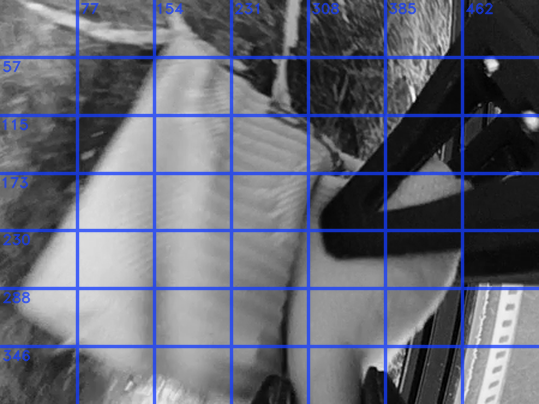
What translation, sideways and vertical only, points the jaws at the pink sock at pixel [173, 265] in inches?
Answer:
Left by 1.3 inches / up by 1.2 inches.
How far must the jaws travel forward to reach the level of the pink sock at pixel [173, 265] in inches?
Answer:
0.3 inches.
